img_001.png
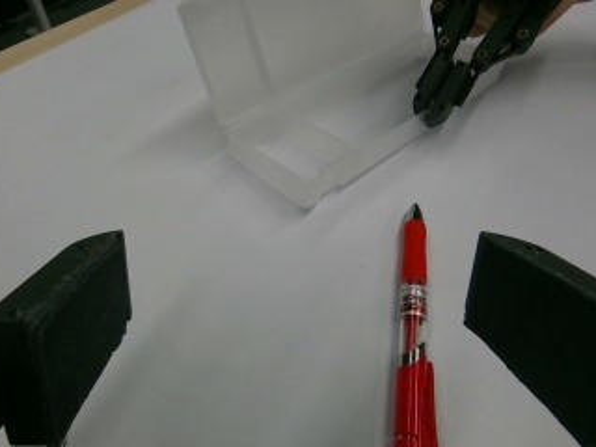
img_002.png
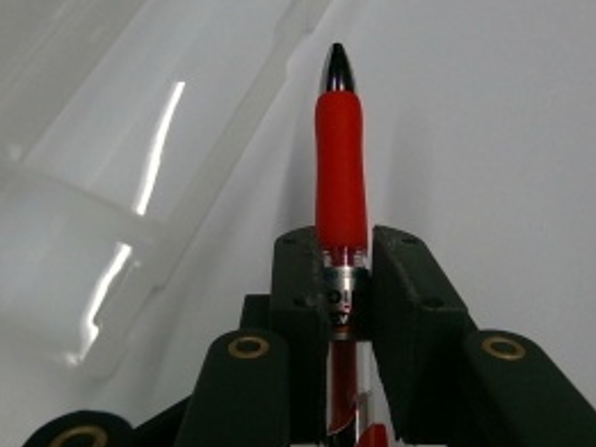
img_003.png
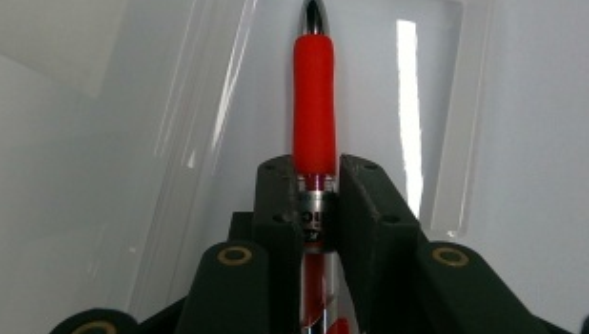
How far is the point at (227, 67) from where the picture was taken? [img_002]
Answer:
Approximately 0.18 metres
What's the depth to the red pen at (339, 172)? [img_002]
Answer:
Approximately 0.10 metres
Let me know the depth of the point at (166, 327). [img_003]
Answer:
Approximately 0.06 metres
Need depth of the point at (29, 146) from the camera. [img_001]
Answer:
Approximately 0.26 metres
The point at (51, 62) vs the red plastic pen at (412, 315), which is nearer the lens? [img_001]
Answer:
The red plastic pen at (412, 315)
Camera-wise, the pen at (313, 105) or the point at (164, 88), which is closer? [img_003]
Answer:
The pen at (313, 105)
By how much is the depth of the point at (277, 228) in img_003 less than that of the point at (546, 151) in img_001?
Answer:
0.20 metres
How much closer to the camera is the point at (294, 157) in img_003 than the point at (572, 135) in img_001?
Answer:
0.19 metres
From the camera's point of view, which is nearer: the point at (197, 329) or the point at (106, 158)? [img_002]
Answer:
The point at (197, 329)
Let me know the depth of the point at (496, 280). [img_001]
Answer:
Approximately 0.09 metres
